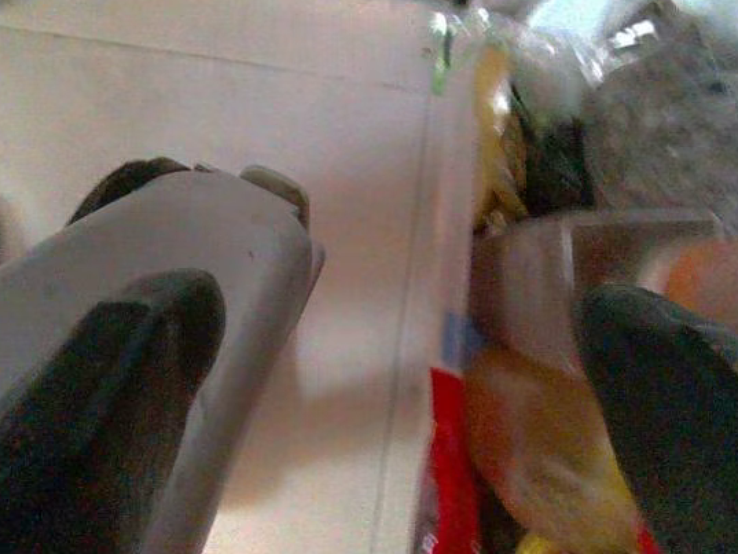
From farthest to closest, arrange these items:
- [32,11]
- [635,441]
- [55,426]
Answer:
[32,11] → [635,441] → [55,426]

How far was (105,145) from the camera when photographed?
1.774 ft

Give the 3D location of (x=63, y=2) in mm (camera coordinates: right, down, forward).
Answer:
(-297, -267, 524)

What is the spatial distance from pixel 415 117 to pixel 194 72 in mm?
227

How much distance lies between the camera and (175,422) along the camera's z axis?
0.087 metres

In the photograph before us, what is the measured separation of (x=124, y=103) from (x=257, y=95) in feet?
0.430

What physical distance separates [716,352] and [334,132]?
20.65 inches

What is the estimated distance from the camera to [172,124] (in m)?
0.547

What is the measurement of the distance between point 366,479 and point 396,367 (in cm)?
12.3

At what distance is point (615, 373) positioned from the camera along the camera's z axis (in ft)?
0.296

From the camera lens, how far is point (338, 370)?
1.939 ft

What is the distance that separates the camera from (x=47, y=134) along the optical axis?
0.533 meters

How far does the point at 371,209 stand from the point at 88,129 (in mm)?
292

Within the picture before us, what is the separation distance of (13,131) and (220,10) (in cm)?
23.4

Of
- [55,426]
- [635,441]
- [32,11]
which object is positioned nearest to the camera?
[55,426]

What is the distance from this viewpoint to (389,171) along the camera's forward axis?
0.578 meters

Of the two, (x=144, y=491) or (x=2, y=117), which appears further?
(x=2, y=117)

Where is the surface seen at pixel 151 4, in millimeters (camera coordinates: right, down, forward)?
(-214, -268, 532)

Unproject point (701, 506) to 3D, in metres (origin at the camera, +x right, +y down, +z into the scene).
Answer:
(0.042, 0.029, 0.072)

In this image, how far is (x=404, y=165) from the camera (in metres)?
0.578

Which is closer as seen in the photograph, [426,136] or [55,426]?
[55,426]

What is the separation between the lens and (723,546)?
69 millimetres

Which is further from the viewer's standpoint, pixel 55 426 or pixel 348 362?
pixel 348 362
